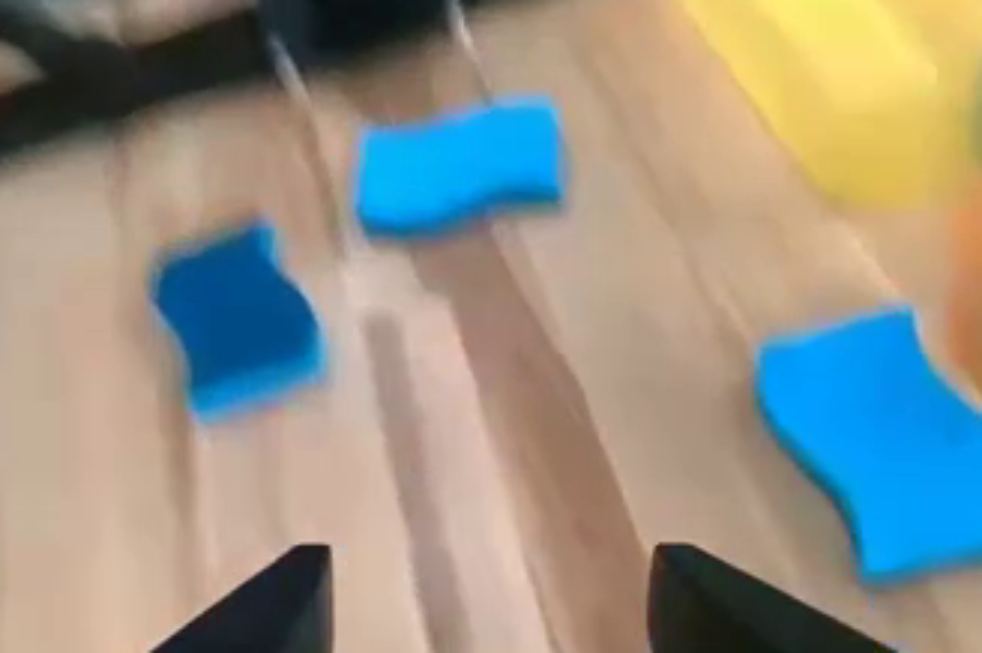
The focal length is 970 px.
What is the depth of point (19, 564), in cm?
43.8
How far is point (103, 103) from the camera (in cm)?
61.6
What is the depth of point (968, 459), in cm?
34.3
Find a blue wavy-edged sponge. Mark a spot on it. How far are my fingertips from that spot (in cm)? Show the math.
Where the fingertips would meet: pixel (507, 584), depth ~ 10.9 cm
Blue wavy-edged sponge: pixel (923, 471), depth ~ 34.5 cm
Forward = object depth - fingertip depth = 34.5 - 10.9 = 23.6 cm
Right of the fingertips ~ 17.2 cm
Down from the fingertips ~ 0.1 cm
Straight-line distance = sqrt(forward**2 + right**2 + down**2) = sqrt(23.6**2 + 17.2**2 + 0.1**2) = 29.2 cm
